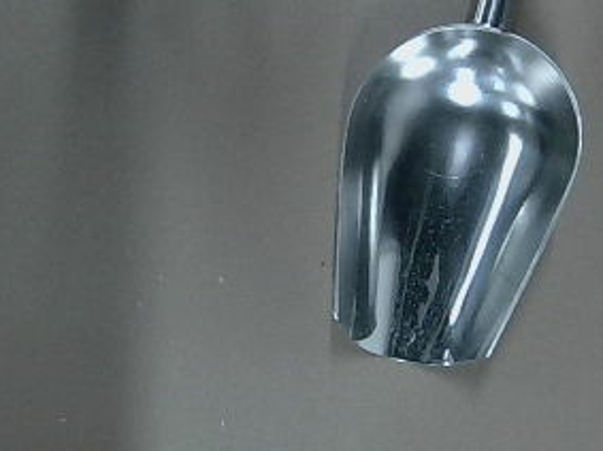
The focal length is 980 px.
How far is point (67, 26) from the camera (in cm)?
44.6
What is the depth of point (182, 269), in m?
0.44
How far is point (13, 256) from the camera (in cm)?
44.1
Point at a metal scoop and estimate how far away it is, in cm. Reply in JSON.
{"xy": [465, 120], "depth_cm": 41.8}
